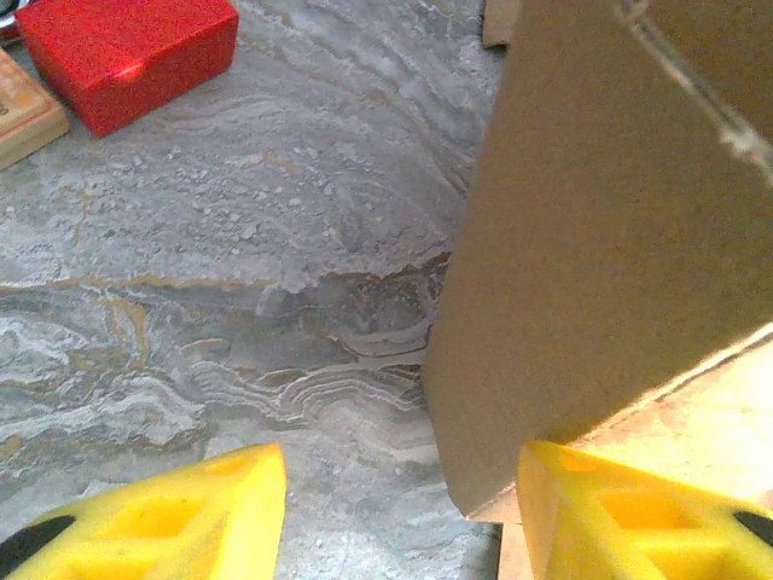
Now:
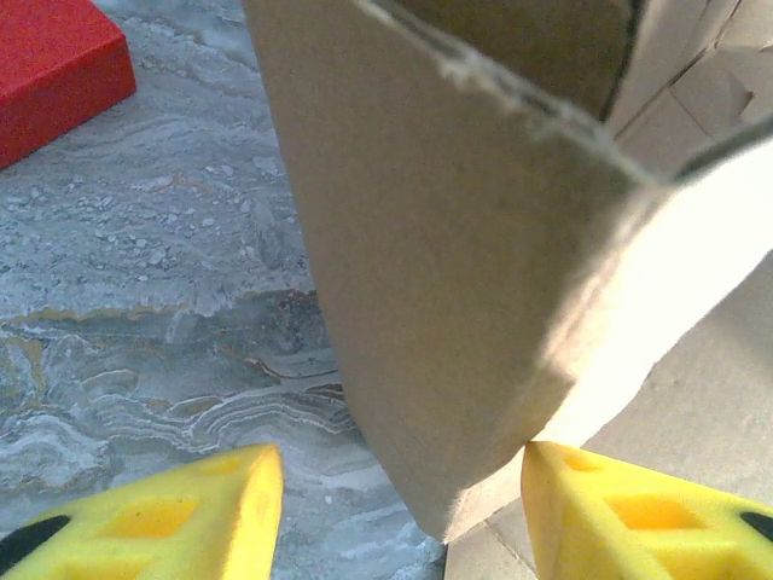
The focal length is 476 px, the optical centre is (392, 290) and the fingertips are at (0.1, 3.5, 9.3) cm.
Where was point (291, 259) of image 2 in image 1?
[369, 243]
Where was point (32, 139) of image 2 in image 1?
[137, 107]
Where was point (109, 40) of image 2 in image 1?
[227, 17]
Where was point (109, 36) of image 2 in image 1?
[227, 13]
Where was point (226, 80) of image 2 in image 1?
[312, 64]
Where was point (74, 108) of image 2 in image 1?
[180, 80]
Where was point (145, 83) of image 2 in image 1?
[238, 61]
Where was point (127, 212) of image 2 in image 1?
[221, 186]
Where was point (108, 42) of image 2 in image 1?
[226, 19]
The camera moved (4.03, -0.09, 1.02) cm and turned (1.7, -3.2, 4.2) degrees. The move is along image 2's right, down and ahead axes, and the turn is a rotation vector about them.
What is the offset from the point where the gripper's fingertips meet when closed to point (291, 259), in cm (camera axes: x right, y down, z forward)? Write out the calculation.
Same point in image 1: (369, 243)
Lens distortion: small
Corrected for the turn = (369, 243) rotated by (-1.7, 3.2, -4.2) degrees = (393, 258)
Parallax in x = 393 − 291 = 102 px
Pixels from centre = 393 − 392 = 1 px
Depth = (focal length × move right − pixels from centre × move ahead) ÷ parallax = (476 × 4.03 − 1 × 1.02) ÷ 102 = (1918.28 − 1.02) ÷ 102 = 1917.26 ÷ 102 = 18.8 cm
Right of the camera = (x − centre x) × depth ÷ focal length = (291 − 392) × 18.8 ÷ 476 = -4.0 cm
Down from the camera = (y − centre y) × depth ÷ focal length = (259 − 290) × 18.8 ÷ 476 = -1.2 cm
From the fingertips = (right, down, depth) − fingertips = (-4.0, -1.2, 18.8) − (0.1, 3.5, 9.3) = (-4.1, -4.7, 9.5) cm
Would the fingertips close on that exact spot? no
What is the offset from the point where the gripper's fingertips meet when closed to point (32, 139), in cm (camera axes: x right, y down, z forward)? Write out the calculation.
Same point in image 1: (137, 107)
Lens distortion: small
Corrected for the turn = (137, 107) rotated by (-1.7, 3.2, -4.2) degrees = (161, 145)
Parallax in x = 161 − 32 = 129 px
Pixels from centre = 161 − 392 = -231 px
Depth = (focal length × move right − pixels from centre × move ahead) ÷ parallax = (476 × 4.03 − (-231) × 1.02) ÷ 129 = (1918.28 − (-235.62)) ÷ 129 = 2153.9 ÷ 129 = 16.7 cm
Right of the camera ≈ -12.8 cm
Down from the camera ≈ -5.4 cm
From the fingertips = (right, down, depth) − fingertips = (-12.8, -5.4, 16.7) − (0.1, 3.5, 9.3) = (-12.9, -8.9, 7.4) cm
Would the fingertips close on that exact spot? no
